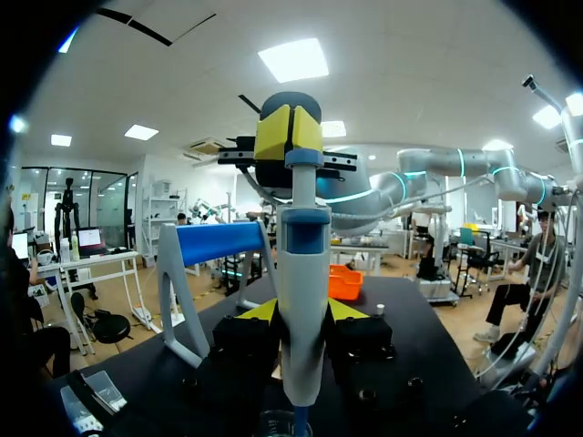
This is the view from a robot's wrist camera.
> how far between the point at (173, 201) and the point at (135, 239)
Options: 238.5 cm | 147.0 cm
147.0 cm
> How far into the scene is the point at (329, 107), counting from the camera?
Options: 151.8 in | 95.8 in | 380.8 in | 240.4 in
95.8 in
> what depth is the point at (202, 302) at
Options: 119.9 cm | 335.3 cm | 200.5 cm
200.5 cm
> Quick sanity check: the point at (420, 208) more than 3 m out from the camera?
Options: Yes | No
No
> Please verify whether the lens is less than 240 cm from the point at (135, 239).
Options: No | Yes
No
